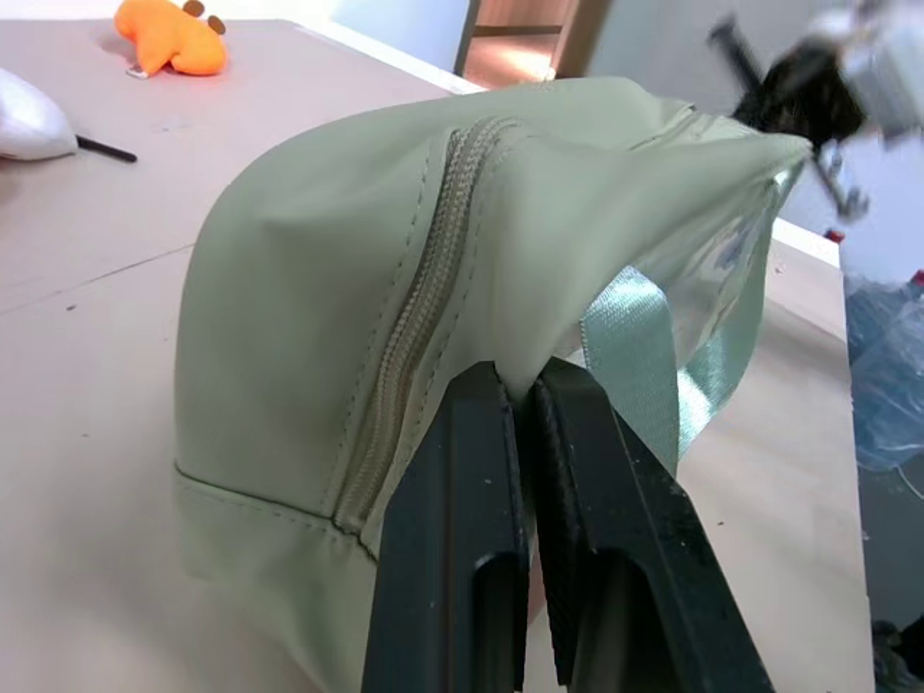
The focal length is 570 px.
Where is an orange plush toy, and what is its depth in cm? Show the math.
Position in the image: (165, 32)
Opposite edges: (129, 39), (219, 36)
Size in the image = √((219 − 129)² + (39 − 36)²) = 90 px
True size ≈ 7.6 cm
Depth = focal length × true size ÷ size in the image = 570 × 7.6 ÷ 90 = 48.1 cm
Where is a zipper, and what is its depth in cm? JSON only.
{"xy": [469, 147], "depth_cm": 10.5}
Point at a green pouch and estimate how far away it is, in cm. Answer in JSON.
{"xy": [402, 246], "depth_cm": 10.5}
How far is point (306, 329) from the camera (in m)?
0.115
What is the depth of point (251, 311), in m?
0.116
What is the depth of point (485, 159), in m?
0.103
